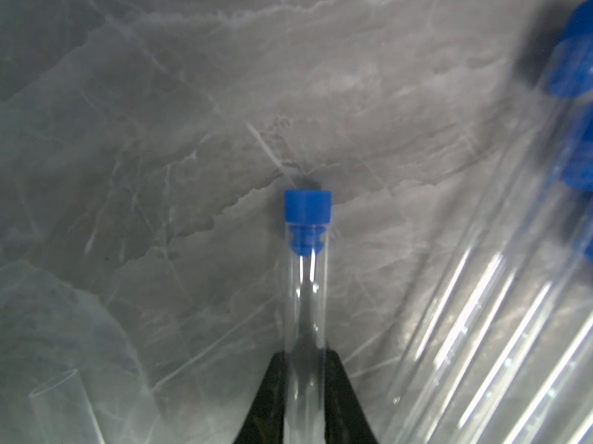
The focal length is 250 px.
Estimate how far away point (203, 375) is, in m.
0.101
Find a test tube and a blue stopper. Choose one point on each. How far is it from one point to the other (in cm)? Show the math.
Test tube: pixel (307, 215), depth ≈ 7.7 cm
Blue stopper: pixel (584, 175), depth ≈ 6.8 cm
Gap across the image ≈ 7.7 cm
Depth gap = 7.7 - 6.8 = 0.9 cm
Straight-line distance = √(gap across the image² + depth gap²) = √(7.7² + 0.9²) = 7.8 cm
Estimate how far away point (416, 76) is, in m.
0.078
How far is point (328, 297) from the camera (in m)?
0.090
